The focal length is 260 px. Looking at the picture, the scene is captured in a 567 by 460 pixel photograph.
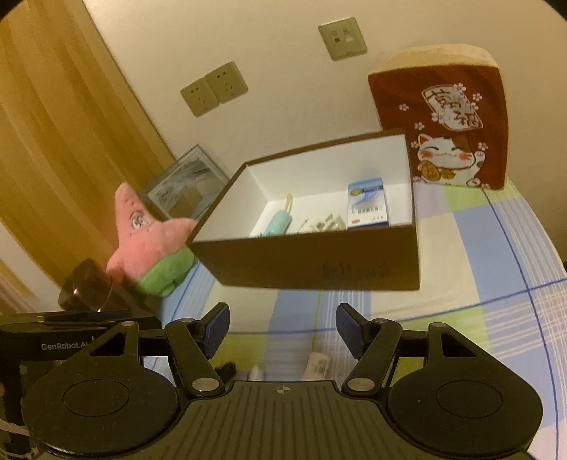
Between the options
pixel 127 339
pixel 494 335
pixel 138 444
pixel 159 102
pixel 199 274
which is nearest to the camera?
pixel 138 444

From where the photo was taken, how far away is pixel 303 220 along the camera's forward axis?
515 mm

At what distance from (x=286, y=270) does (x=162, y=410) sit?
0.32m

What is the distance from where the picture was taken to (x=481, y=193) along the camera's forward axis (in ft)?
1.19

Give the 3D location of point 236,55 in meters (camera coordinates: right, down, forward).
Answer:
(-0.108, -0.444, 0.498)

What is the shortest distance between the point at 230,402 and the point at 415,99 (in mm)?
451

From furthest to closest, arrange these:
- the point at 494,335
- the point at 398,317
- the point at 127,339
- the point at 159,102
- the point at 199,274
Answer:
the point at 159,102 → the point at 199,274 → the point at 398,317 → the point at 494,335 → the point at 127,339

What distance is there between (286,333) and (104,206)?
0.47 m

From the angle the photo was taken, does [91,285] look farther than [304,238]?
Yes

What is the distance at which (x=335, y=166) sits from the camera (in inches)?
19.19

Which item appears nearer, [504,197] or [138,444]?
[138,444]

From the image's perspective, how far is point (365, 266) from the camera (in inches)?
12.08

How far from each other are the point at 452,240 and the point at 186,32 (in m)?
0.72

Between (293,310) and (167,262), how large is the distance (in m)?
0.28

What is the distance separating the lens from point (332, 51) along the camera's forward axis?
1.503 feet

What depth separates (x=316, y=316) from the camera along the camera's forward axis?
0.36 meters

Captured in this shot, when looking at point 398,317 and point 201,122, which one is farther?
point 201,122

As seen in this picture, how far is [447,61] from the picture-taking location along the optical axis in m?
0.26

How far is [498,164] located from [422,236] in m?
0.19

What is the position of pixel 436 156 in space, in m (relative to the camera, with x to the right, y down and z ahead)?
(0.267, -0.154, 0.387)

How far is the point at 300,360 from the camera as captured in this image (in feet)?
1.05

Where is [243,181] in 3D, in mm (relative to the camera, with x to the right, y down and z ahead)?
(-83, -135, 550)

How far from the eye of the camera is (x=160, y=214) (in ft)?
2.00
